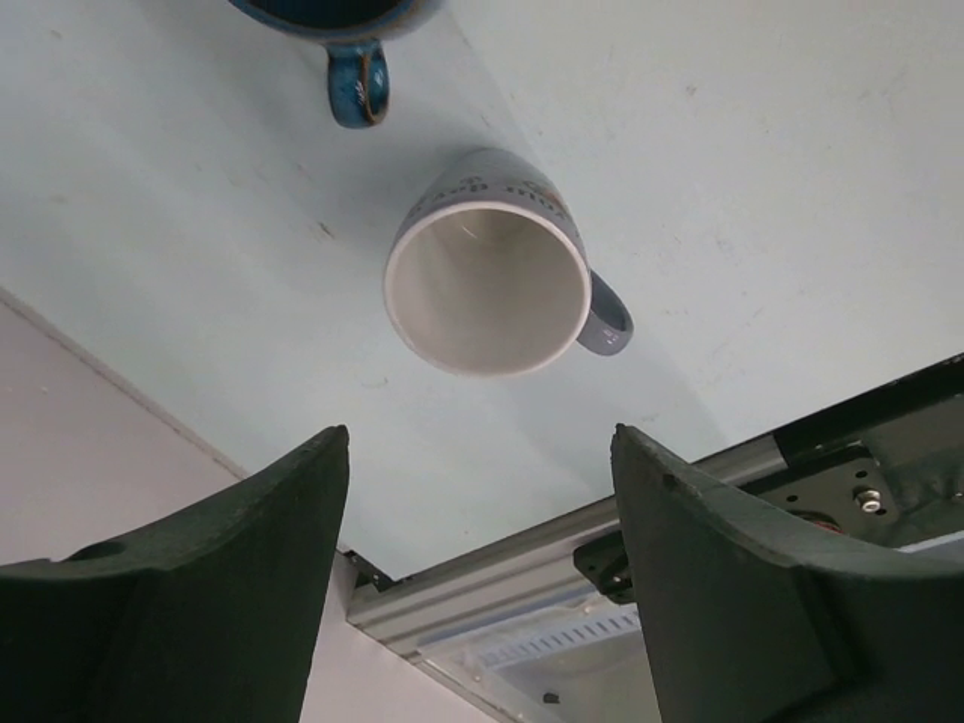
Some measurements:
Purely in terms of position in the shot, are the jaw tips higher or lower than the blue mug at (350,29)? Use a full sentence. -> In the shot, the jaw tips appear lower than the blue mug at (350,29).
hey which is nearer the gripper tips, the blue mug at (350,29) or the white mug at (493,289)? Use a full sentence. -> Looking at the blue mug at (350,29) and the white mug at (493,289), the one closer to the robot's fingers is the white mug.
